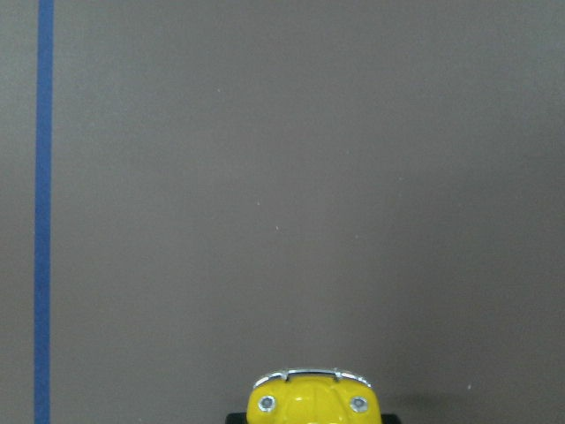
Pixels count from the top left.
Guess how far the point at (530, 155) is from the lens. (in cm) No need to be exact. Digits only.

22

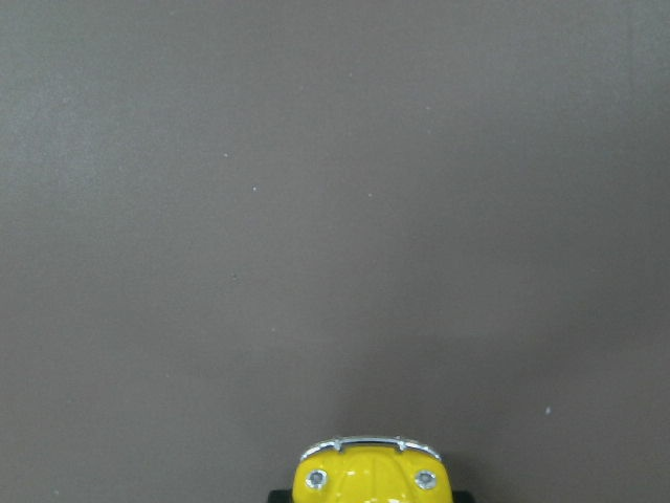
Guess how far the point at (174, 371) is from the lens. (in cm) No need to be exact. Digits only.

18

